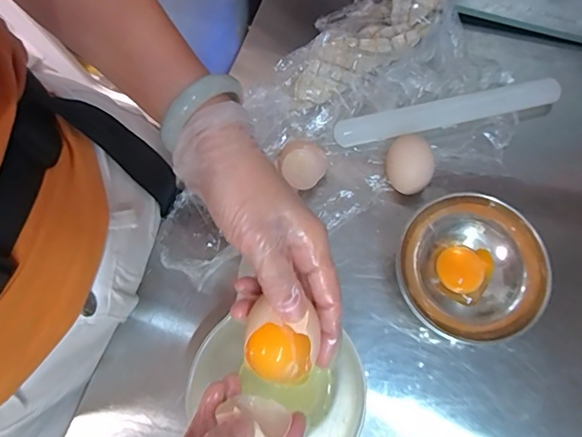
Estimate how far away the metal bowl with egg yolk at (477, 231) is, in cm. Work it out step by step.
Endpoints: (395, 267), (551, 268)
Actual size ~ 12.8 cm
Apparent size = sqrt((551 - 395)**2 + (268 - 267)**2) = 156 px
Focal length ~ 490 px
Distance = focal length * actual size / apparent size = 490 * 12.8 / 156 = 40.2 cm
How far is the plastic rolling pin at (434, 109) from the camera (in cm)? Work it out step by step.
Endpoints: (334, 136), (560, 89)
Actual size ~ 22.5 cm
Apparent size = sqrt((560 - 334)**2 + (136 - 89)**2) = 231 px
Distance = focal length * actual size / apparent size = 490 * 22.5 / 231 = 47.7 cm
